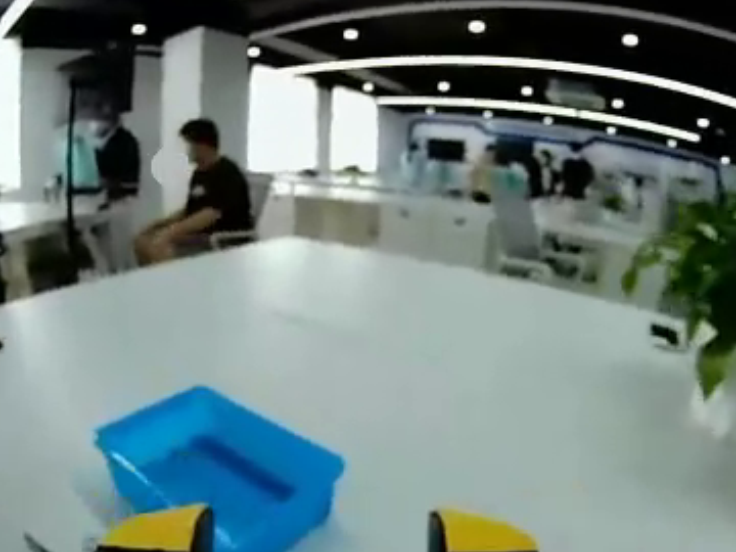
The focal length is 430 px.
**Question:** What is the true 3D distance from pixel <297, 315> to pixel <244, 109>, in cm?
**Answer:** 372.4 cm

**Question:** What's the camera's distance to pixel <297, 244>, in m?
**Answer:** Roughly 1.279 m.

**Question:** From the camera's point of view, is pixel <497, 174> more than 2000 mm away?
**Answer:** yes

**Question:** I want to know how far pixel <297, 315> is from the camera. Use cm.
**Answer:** The depth is 70.9 cm.

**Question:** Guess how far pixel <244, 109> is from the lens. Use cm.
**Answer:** Depth: 385.5 cm.

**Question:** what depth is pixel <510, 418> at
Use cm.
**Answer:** About 45.2 cm from the camera.

